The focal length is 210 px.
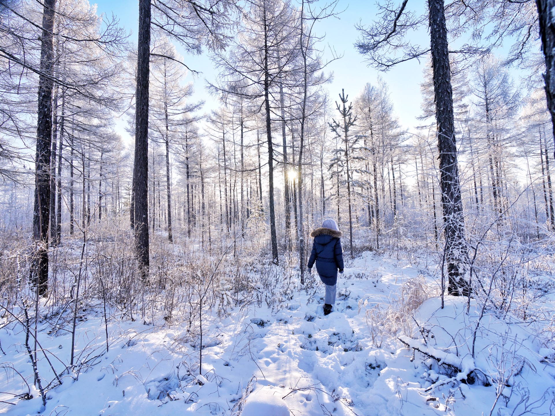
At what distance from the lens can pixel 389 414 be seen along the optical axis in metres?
1.97

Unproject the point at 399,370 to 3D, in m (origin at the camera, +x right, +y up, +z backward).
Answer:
(1.46, -1.94, -2.51)

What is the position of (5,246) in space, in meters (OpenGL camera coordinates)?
(-8.38, -1.19, -6.46)

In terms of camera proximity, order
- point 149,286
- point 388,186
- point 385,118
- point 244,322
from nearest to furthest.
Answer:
point 244,322, point 149,286, point 385,118, point 388,186

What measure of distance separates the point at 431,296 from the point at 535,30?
738 cm

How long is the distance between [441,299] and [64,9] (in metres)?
10.5

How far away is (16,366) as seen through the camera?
2.35 m

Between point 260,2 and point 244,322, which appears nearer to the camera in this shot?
point 244,322

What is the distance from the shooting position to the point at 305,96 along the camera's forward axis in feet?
19.4

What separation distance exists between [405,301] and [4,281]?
7.20m

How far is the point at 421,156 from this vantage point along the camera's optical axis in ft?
45.3

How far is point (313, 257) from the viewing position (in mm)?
4529

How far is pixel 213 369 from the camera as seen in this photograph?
7.86 feet

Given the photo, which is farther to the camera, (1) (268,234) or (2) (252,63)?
(1) (268,234)

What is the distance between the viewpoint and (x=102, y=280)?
3.37m

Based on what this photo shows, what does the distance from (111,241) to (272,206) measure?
17.1 feet

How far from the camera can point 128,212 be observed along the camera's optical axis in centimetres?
1349

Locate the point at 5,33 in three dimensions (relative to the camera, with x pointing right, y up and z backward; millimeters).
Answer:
(-4756, 3044, -3658)

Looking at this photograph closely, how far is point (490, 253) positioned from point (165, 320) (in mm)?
4895

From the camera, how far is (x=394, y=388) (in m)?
2.24

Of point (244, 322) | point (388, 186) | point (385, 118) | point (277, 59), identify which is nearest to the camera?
point (244, 322)

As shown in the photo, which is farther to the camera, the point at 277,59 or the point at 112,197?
the point at 112,197

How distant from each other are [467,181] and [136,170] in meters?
6.74
